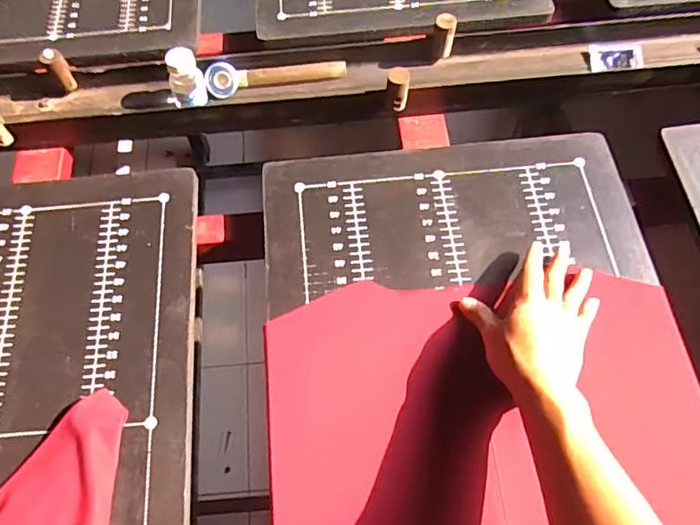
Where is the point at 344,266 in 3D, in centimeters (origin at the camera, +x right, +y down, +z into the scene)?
(-0.7, 0.5, 57.9)

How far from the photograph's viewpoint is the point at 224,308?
1.46 metres

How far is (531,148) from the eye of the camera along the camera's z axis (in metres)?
0.65

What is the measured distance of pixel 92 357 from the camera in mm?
532

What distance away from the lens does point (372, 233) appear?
1.958ft

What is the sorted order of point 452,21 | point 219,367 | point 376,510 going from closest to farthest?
1. point 376,510
2. point 452,21
3. point 219,367

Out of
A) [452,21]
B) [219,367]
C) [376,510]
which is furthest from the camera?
[219,367]

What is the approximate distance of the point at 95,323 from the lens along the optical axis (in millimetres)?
547

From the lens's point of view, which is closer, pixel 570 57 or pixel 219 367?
pixel 570 57

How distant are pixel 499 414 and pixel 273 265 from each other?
267mm

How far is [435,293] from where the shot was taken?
56.7 centimetres

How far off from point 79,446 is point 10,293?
20.5 centimetres

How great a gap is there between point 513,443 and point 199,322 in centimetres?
107.9

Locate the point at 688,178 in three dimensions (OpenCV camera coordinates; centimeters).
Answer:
(38.0, -9.5, 63.5)

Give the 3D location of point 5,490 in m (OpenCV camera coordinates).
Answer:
(-0.310, 0.205, 0.469)

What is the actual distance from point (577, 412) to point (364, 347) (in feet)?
0.65

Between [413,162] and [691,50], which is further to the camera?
[691,50]

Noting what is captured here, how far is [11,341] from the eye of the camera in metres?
0.54

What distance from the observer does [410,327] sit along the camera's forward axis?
1.817ft

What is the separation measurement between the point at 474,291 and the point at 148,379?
34.0 cm

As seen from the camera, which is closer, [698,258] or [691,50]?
[698,258]

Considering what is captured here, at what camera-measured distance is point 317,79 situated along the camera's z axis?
70.0 cm

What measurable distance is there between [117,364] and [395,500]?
0.30 metres
